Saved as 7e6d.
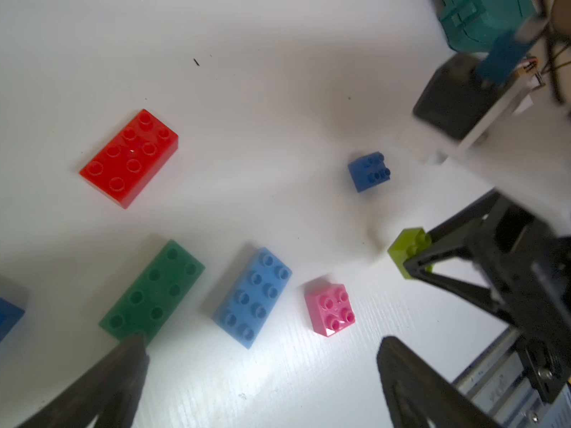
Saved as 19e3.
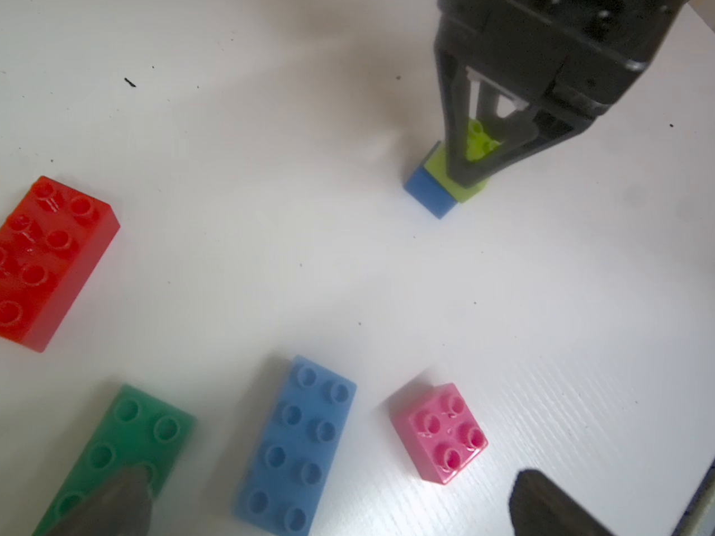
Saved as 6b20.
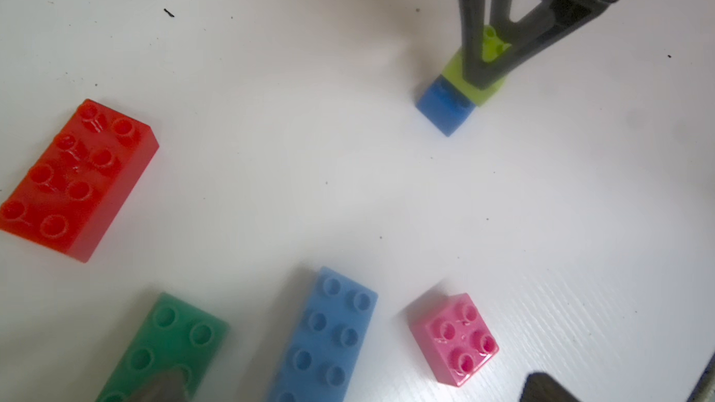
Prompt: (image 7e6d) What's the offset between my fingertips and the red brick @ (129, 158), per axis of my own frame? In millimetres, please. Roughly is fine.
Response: About 93 mm left, 44 mm up and 105 mm forward.

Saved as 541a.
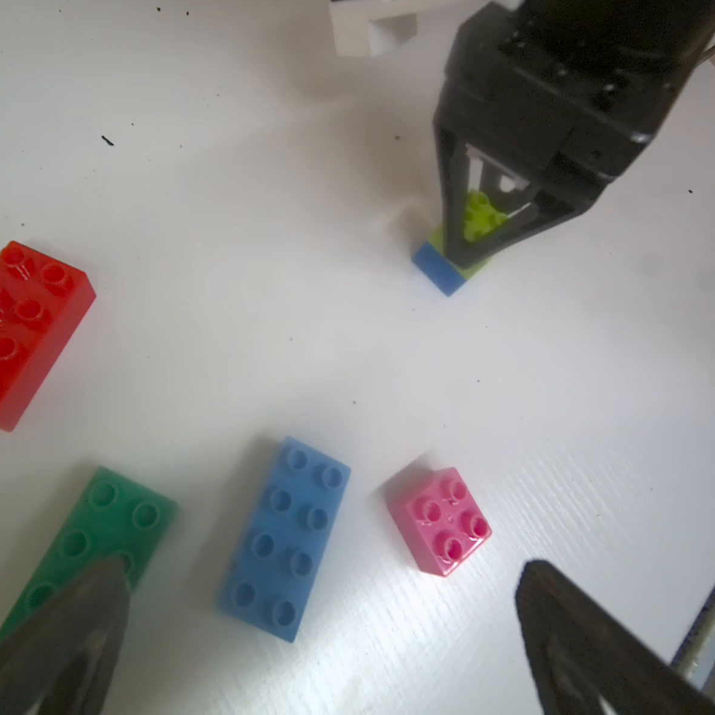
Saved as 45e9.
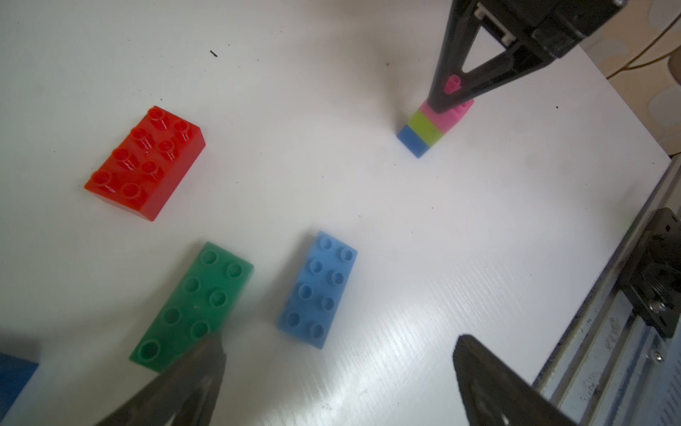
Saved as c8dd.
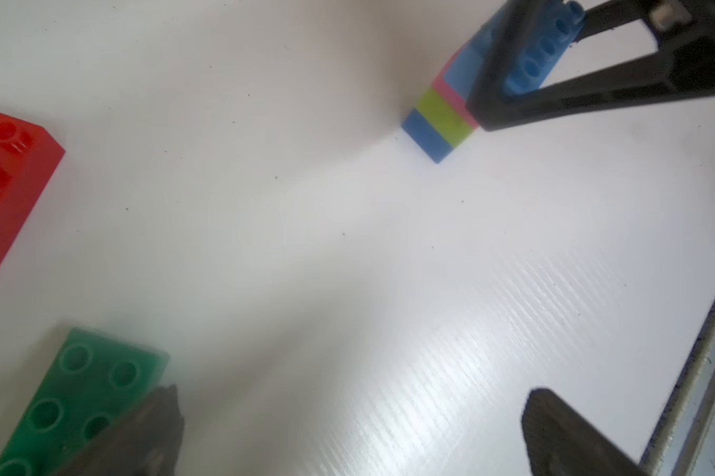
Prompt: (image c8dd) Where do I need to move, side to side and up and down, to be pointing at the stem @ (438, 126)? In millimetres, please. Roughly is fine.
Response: 45 mm right and 39 mm up, then it's aligned.

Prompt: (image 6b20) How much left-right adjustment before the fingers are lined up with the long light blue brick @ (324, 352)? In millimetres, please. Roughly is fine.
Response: Maybe 13 mm left.

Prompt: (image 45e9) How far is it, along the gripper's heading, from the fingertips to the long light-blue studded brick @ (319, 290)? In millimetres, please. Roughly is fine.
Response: That'd be 53 mm.

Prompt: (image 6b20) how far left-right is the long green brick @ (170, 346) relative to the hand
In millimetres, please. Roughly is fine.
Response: Around 74 mm left.

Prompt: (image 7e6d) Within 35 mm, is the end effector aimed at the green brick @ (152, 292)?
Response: no

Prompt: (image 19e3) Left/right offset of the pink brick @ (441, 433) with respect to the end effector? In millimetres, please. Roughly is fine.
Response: Close to 51 mm right.

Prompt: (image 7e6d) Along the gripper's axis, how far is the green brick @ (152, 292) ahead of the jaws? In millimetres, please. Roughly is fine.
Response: Estimated 55 mm.

